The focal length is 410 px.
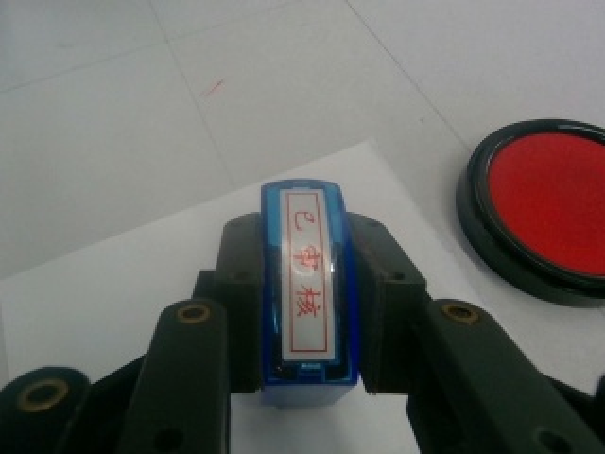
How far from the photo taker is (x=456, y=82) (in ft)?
0.614

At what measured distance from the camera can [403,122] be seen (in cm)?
17.5

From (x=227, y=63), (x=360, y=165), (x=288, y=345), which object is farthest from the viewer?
(x=227, y=63)

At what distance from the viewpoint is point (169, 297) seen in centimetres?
13.6

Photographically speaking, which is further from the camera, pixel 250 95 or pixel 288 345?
pixel 250 95

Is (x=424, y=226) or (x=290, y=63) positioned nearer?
(x=424, y=226)

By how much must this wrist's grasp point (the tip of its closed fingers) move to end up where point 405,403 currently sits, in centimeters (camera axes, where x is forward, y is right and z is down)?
(1.2, 3.2, 4.6)

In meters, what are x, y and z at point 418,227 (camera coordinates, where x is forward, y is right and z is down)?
(0.152, 0.041, 0.000)

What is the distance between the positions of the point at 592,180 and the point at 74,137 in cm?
19.8

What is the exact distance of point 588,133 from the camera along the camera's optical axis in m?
0.158

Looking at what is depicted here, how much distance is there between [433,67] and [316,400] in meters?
0.155

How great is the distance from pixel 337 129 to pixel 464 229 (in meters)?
0.063

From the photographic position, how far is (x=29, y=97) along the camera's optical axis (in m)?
0.176

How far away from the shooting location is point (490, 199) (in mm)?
144

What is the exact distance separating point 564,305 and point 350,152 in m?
0.090

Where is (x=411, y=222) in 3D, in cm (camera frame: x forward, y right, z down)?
(15.3, 3.9, -0.2)

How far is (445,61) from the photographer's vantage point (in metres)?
0.193

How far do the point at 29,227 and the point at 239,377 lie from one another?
11.8 centimetres

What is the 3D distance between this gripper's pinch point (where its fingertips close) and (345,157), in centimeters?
6.6

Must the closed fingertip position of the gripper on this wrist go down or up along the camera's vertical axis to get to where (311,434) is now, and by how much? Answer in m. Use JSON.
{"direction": "down", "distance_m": 0.054}

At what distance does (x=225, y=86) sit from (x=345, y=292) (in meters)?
0.129

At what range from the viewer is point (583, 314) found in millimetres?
140

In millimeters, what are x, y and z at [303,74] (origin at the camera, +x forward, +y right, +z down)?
(186, 0, -69)

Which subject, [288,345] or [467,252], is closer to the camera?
[288,345]

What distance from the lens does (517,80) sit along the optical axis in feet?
0.620

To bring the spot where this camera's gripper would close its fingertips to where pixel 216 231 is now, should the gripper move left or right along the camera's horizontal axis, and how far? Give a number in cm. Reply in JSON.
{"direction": "left", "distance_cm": 3.0}

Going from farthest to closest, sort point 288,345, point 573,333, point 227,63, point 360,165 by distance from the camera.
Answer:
point 227,63, point 360,165, point 573,333, point 288,345
